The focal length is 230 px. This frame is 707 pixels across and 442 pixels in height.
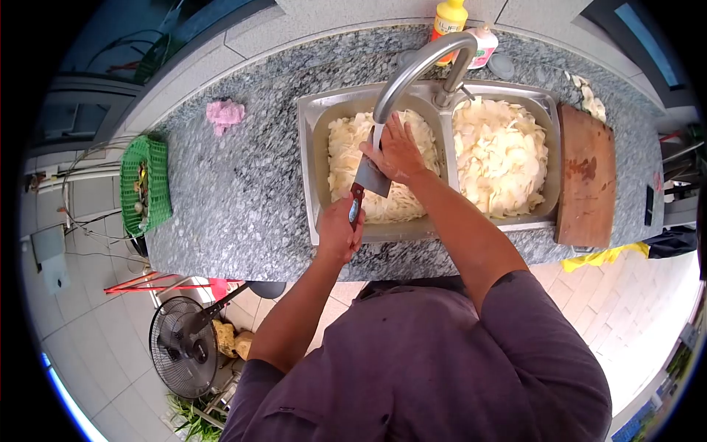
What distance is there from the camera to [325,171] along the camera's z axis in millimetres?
632

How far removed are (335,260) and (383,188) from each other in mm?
187

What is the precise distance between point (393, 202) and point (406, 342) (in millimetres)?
407

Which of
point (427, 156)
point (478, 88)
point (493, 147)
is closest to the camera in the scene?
point (478, 88)

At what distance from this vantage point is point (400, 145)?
0.450 m

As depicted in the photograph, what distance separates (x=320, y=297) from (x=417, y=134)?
520mm

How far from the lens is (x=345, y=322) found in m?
0.362

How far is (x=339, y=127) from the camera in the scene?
63.4 centimetres

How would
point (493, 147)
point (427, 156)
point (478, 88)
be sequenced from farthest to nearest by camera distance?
point (427, 156)
point (493, 147)
point (478, 88)

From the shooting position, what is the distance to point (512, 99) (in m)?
0.474

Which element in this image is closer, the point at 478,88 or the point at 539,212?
the point at 478,88

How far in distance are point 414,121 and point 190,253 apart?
928mm

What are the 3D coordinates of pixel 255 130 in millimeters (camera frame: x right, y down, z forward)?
(-317, -281, 540)

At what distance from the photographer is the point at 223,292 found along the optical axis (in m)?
1.463

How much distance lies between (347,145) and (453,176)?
0.991 ft

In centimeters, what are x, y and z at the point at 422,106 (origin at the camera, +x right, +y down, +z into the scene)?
(16.4, -37.1, 59.4)

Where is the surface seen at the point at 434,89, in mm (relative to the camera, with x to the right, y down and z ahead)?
(168, -352, 472)

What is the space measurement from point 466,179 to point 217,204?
2.418 feet

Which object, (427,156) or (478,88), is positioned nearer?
(478,88)

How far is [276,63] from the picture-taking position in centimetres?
42.5

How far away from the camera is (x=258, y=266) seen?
61.6cm

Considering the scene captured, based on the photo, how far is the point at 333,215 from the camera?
0.395m
